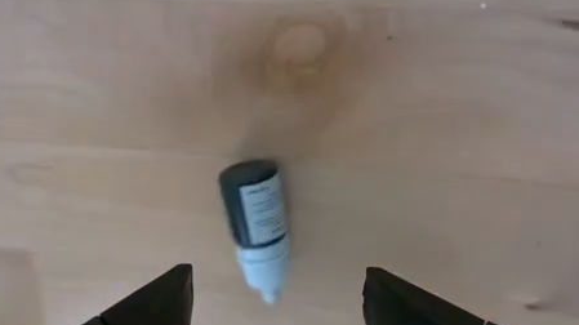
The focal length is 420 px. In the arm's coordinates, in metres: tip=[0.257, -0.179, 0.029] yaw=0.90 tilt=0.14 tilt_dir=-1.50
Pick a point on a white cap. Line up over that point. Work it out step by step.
White cap: pixel (264, 261)
Where the gripper would land: (277, 225)
Offset right in the image ≈ -0.004 m
Offset up in the image ≈ -0.013 m
Image right, in the arm's axes = (cos(yaw), sin(yaw)) = (cos(0.90), sin(0.90)) = (0.622, 0.783)
Image up, in the arm's axes = (-sin(yaw), cos(yaw)) = (-0.783, 0.622)
Move = offset right * image right + offset up * image up = -0.004 * (0.622, 0.783) + (-0.013) * (-0.783, 0.622) = (0.008, -0.011) m
Target = tip + move = (0.257, -0.179) + (0.008, -0.011) = (0.265, -0.190) m
Length of the move = sqrt(0.008^2 + (-0.011)^2) = 0.014 m
Lined up before the move (within 0.02 m)? 0.014 < 0.02, so yes
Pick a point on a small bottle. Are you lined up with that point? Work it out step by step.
Small bottle: pixel (250, 179)
Where the gripper would land: (277, 225)
Offset right in the image ≈ -0.009 m
Offset up in the image ≈ 0.016 m
Image right, in the arm's axes = (cos(yaw), sin(yaw)) = (cos(0.90), sin(0.90)) = (0.622, 0.783)
Image up, in the arm's axes = (-sin(yaw), cos(yaw)) = (-0.783, 0.622)
Move = offset right * image right + offset up * image up = -0.009 * (0.622, 0.783) + 0.016 * (-0.783, 0.622) = (-0.018, 0.003) m
Target = tip + move = (0.257, -0.179) + (-0.018, 0.003) = (0.239, -0.176) m
Length of the move = sqrt((-0.018)^2 + 0.003^2) = 0.018 m
Lined up (within 0.02 m)? 0.018 < 0.02, so yes
